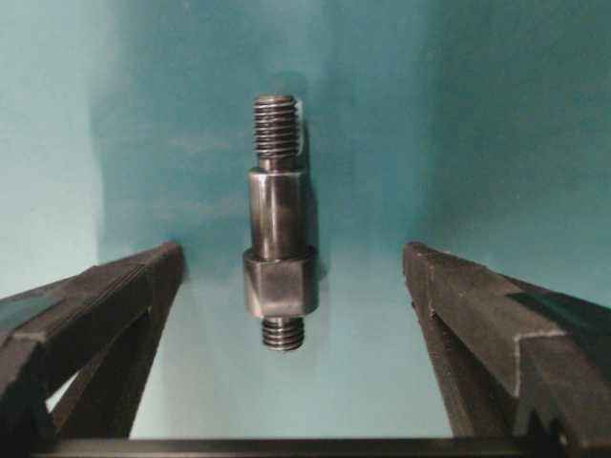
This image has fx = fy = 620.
Query: Compute the depth of the spot at pixel (x=119, y=231) in camera coordinates.
(A) 33.6 cm
(B) 15.4 cm
Result: B
Query: Estimate the distance between the camera and the shaft at pixel (x=278, y=239).
(A) 14.7 cm
(B) 28.4 cm
Result: A
Query: At what distance from the camera does the spot at pixel (x=169, y=399) appear?
(A) 8.3 cm
(B) 35.8 cm
(C) 74.6 cm
(D) 17.2 cm
Result: D
Query: Need depth of the spot at pixel (x=387, y=158) from the camera.
(A) 29.8 cm
(B) 57.0 cm
(C) 15.6 cm
(D) 8.2 cm
Result: C
Query: The spot at pixel (x=216, y=394) is how far from the camera?
(A) 17.3 cm
(B) 24.8 cm
(C) 12.1 cm
Result: A
